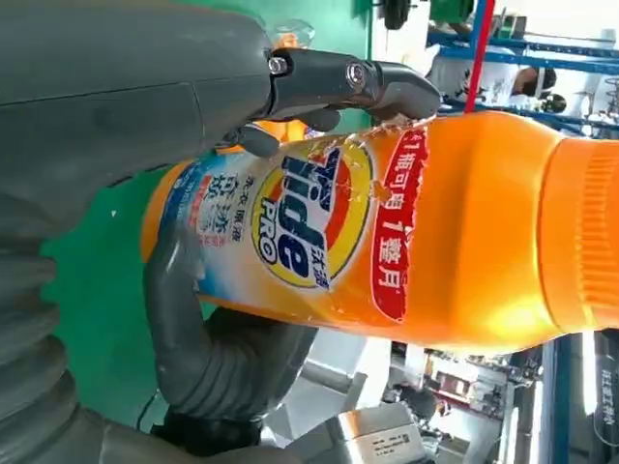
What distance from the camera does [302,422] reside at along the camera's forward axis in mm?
1595

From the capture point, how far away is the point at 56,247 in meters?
0.315

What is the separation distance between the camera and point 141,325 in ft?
1.351

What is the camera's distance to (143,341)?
1.381 ft
